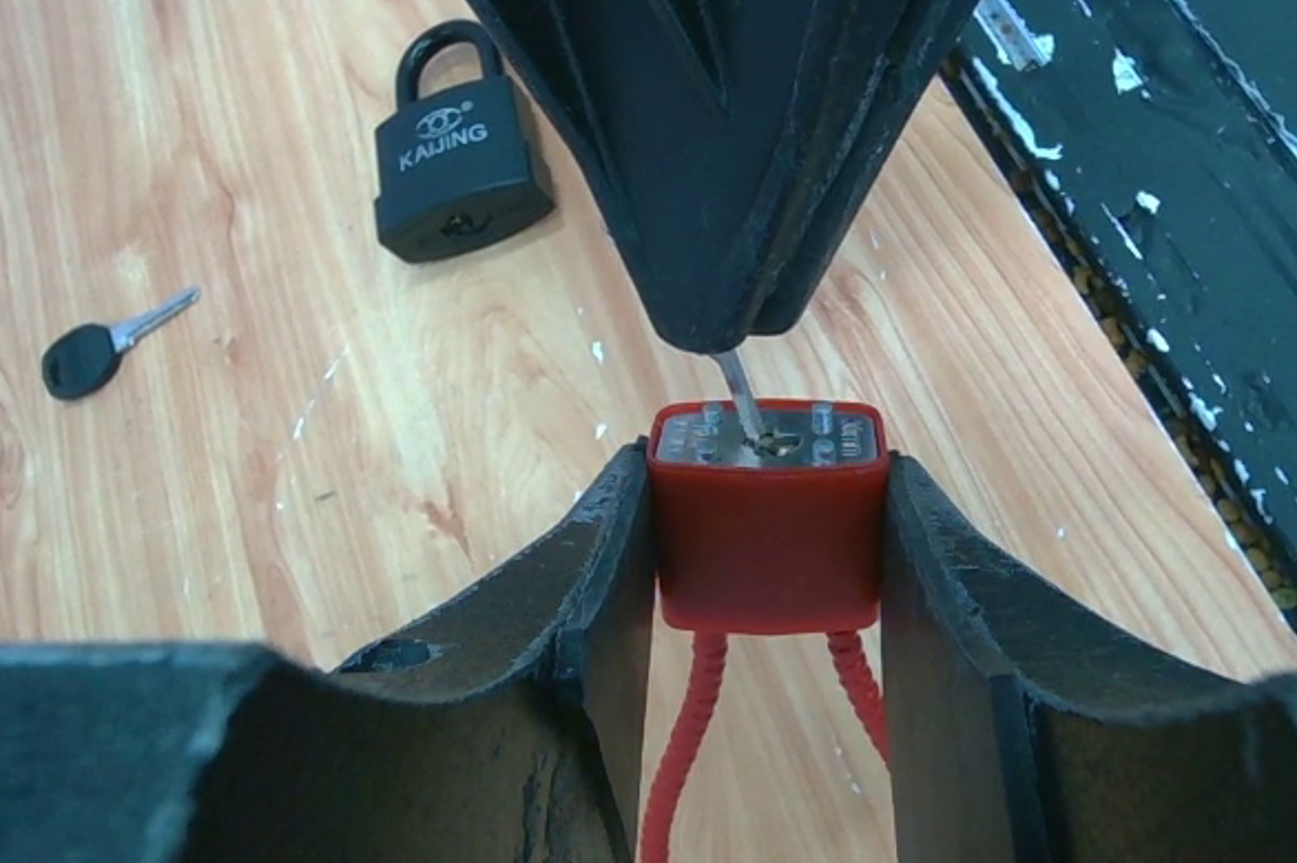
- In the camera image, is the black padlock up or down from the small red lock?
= up
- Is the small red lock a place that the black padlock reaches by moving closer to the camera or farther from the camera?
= closer
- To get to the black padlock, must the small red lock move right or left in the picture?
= left
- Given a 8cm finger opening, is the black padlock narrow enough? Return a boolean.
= True
